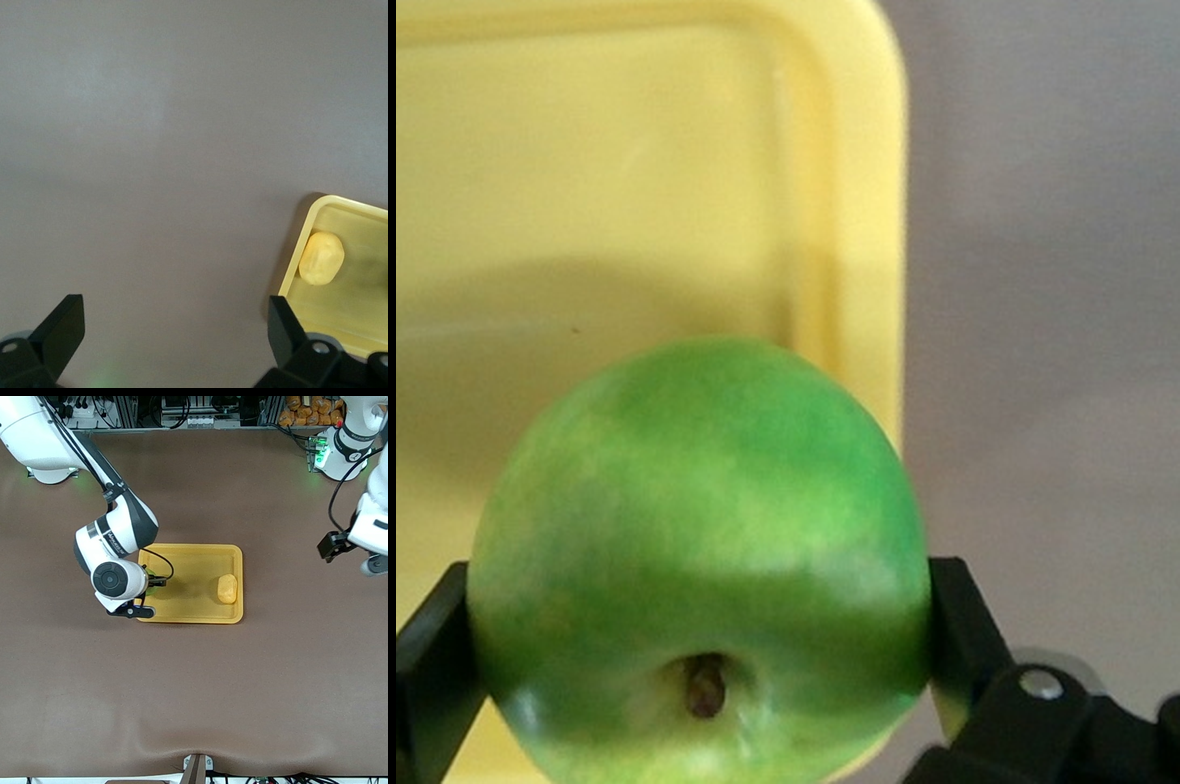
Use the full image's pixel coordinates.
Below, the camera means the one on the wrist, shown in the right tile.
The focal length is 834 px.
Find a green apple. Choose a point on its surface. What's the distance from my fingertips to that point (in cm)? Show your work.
Where the fingertips would meet: pixel (709, 582), depth: about 16.4 cm
Green apple: pixel (695, 536), depth: about 11.9 cm
Forward = object depth - fingertip depth = 11.9 - 16.4 = -4.5 cm
Right of the fingertips: about 0.1 cm
Down from the fingertips: about -2.3 cm
Distance = sqrt(forward^2 + right^2 + down^2) = sqrt((-4.5)^2 + 0.1^2 + (-2.3)^2) = 5.1 cm
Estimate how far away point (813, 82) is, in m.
0.171
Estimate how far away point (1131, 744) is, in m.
0.102
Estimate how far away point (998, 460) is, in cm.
24.6
